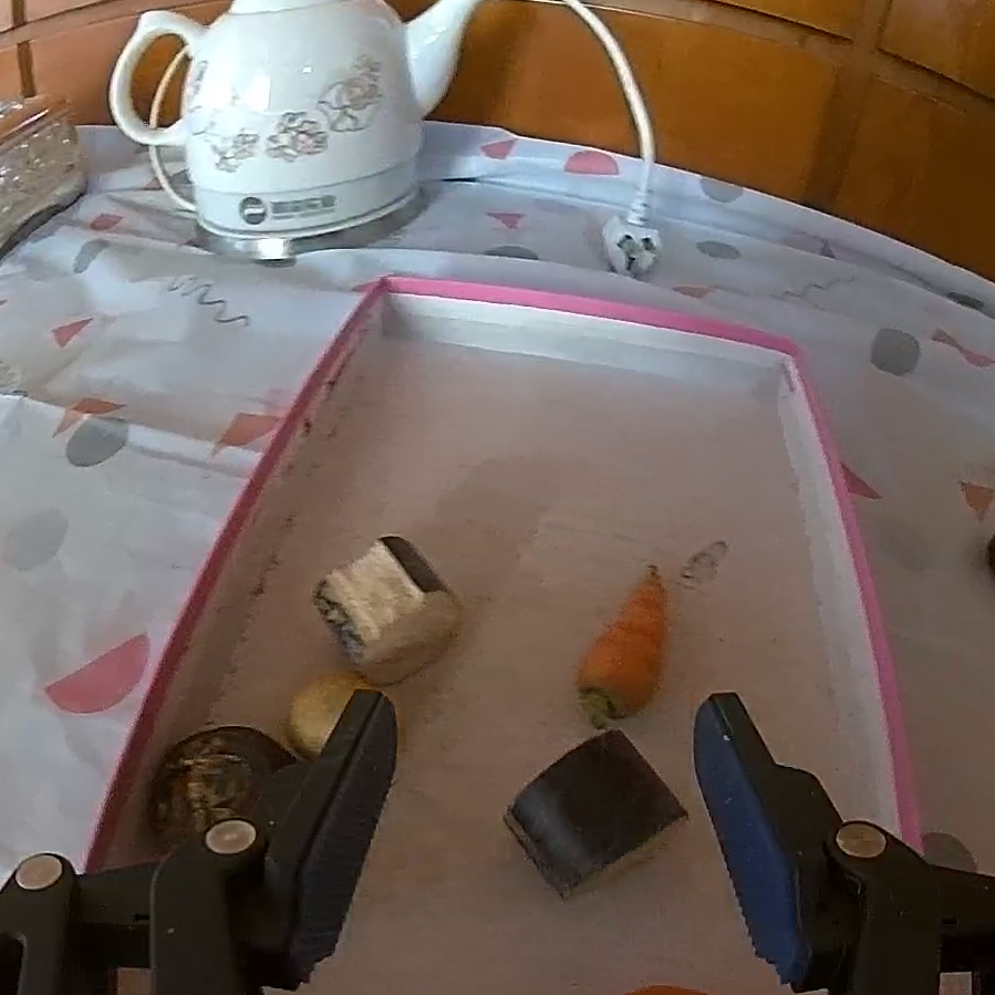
If a detector's box for the pale cut chunk landed squarely on the dark round fruit seen at (211,784), is the box displaced to the left or right of where it belongs?
Left
Cutting a strip off one side of this photo to lose the carrot but keep the pale cut chunk, which side should I cut, left or right?
Right
Which would a lidar pulse from the camera bounce back from later: the white kettle or the carrot?
The white kettle
With a gradient filter shading the upper part of the frame, which of the pale cut chunk or the white kettle receives heavier shading?
The white kettle
Which way does the dark round fruit seen at (211,784) slide in the picture if it's pulled away from the carrot, left or right?
Left
